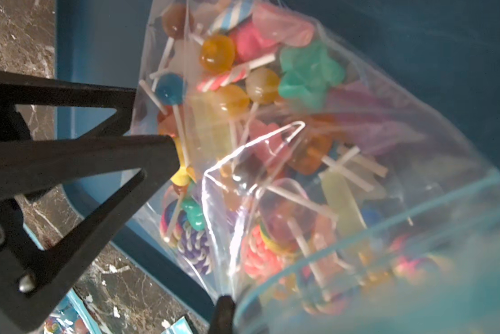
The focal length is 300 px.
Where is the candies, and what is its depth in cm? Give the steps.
Pixel: (255, 89)
Opposite edges: (262, 67), (262, 104)
Size in pixels = 104 − 67 = 37 px
Real size ≈ 1.2 cm
Depth = focal length × real size ÷ size in pixels = 300 × 1.2 ÷ 37 = 9.7 cm
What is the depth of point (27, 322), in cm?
10.0
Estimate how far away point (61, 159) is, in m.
0.094
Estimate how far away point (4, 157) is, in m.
0.088
